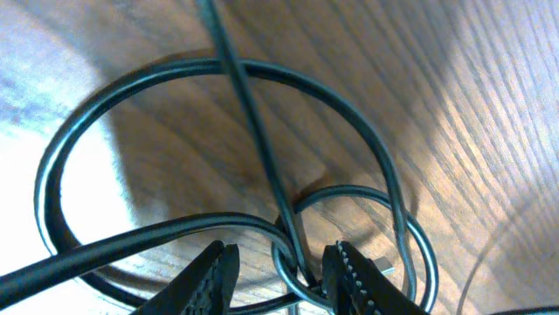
<question>which one is more distant point column 497, row 151 or point column 47, row 52</question>
<answer>Point column 497, row 151.</answer>
<question>State how much farther from the camera point column 502, row 84 is than point column 79, row 157.</question>
<answer>2.1in.</answer>
<question>Looking at this photo, what's the depth of point column 373, row 192?</question>
<answer>4.7in.</answer>
<question>Say the depth of point column 89, row 290.</question>
<answer>3.5in.</answer>
<question>What's the 3D distance point column 47, row 52 to point column 414, row 176?</question>
<answer>5.3in.</answer>
<question>What's the 3D distance point column 373, row 192 to point column 89, row 290?</question>
<answer>4.3in.</answer>
<question>Depth reading at point column 414, row 176?</question>
<answer>5.0in.</answer>
